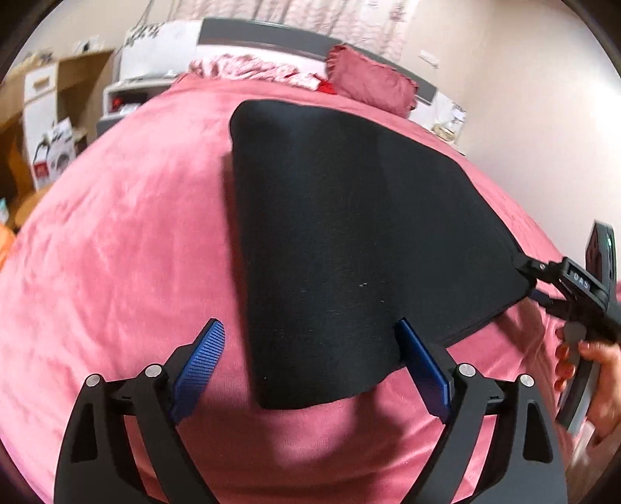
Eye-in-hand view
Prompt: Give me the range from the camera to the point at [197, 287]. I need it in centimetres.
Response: 13.7 cm

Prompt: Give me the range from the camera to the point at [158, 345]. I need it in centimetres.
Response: 10.6 cm

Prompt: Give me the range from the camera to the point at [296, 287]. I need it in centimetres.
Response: 11.0 cm

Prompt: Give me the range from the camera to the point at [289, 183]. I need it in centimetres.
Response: 13.6 cm

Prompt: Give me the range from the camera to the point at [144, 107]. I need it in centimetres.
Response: 38.4 cm

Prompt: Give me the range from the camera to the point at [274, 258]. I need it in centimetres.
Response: 11.8 cm

